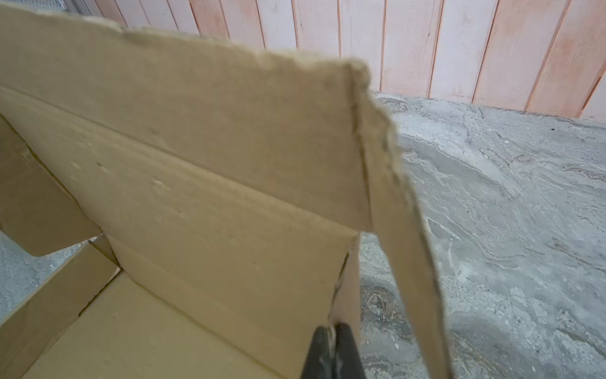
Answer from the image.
Point (340, 7) and point (248, 31): which one is nearer to the camera?
Answer: Point (340, 7) is nearer.
How far is point (468, 164) from where the picture was taken?
Answer: Looks like 363 millimetres.
Need depth of point (530, 112) from the camera.
Answer: I'd estimate 406 millimetres.
